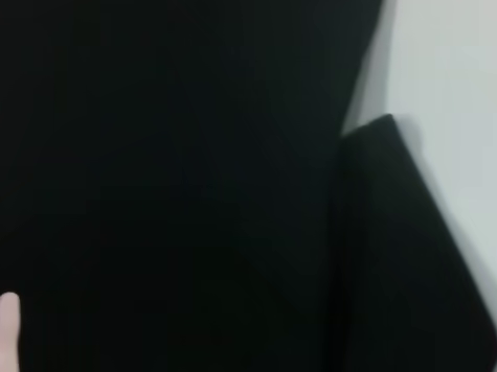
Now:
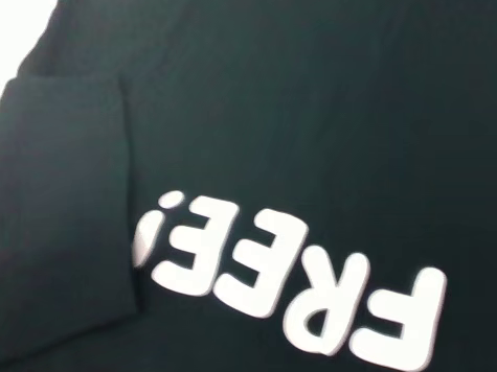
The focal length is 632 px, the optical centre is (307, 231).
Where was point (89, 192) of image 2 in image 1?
out of view
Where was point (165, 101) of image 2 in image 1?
out of view
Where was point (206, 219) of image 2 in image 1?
out of view
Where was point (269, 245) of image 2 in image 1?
out of view
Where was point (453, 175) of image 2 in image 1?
[12, 201]
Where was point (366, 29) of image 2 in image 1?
out of view
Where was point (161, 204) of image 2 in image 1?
out of view
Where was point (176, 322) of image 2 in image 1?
out of view
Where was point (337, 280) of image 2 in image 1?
out of view
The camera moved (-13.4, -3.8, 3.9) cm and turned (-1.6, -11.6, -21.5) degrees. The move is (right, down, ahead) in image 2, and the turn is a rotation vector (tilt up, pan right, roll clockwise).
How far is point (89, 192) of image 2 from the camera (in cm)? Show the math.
Same point in image 1: out of view, so can't triangulate
Depth by eye ≈ 38.3 cm
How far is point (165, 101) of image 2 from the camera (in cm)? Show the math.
Same point in image 1: out of view, so can't triangulate
Depth by eye ≈ 39.8 cm
